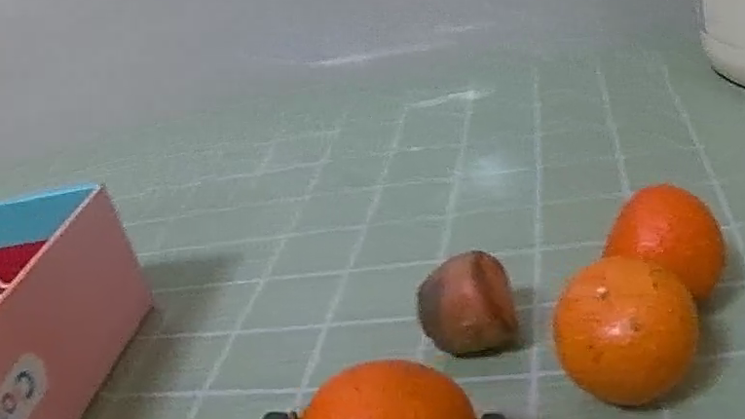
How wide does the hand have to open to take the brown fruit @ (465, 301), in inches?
Something like 1.1 in.

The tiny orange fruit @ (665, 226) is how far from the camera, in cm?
19.6 cm or so.

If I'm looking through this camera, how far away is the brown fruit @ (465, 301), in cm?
Somewhere near 20.5 cm.

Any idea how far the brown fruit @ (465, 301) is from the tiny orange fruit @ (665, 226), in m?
Looks like 0.062 m.

